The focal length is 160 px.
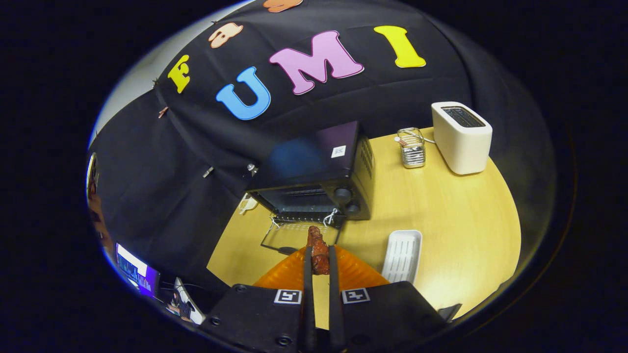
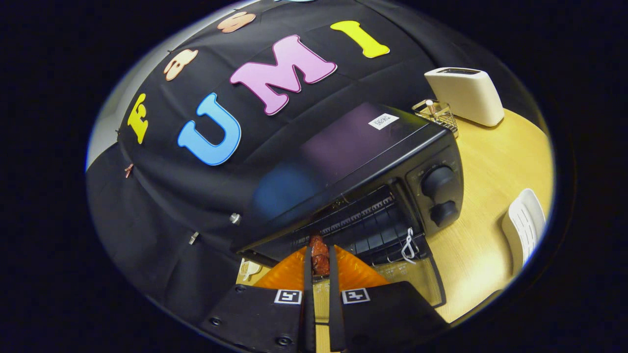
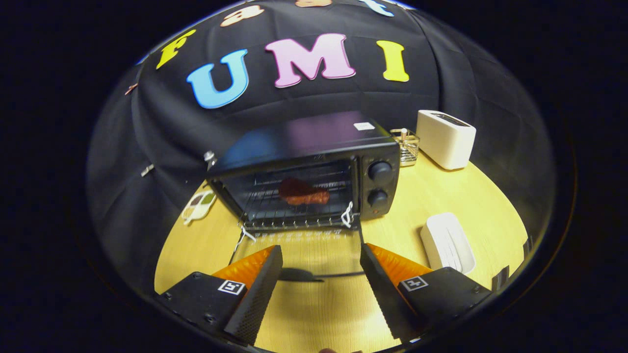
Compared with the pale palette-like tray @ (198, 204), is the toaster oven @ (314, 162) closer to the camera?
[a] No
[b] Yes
b

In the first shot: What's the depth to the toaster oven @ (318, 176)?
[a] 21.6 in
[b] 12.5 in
b

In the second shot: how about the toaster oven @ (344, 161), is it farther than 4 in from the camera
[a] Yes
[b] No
a

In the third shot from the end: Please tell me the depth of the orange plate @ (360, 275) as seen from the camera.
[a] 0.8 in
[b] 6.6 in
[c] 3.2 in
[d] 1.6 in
c

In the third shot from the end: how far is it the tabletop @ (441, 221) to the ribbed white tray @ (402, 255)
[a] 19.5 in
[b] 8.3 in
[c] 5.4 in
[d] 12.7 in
c

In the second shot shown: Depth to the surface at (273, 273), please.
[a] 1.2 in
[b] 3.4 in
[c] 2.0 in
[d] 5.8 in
b

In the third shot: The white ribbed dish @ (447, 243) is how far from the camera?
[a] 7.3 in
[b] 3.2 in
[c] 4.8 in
a

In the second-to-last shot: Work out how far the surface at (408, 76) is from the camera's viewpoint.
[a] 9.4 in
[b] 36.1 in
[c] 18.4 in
c

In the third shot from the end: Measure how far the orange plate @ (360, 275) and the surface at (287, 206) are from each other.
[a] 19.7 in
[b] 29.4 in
a

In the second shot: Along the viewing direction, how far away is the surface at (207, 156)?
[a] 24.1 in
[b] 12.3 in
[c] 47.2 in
a

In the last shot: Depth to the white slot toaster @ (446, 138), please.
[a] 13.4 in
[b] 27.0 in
a

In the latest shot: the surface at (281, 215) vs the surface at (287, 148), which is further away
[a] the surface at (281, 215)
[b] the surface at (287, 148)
a

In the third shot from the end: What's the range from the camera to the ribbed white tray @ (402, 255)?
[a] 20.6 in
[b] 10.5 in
b

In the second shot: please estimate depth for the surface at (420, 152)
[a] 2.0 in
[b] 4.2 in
b

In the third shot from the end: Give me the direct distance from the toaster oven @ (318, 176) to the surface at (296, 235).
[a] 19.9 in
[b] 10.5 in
b

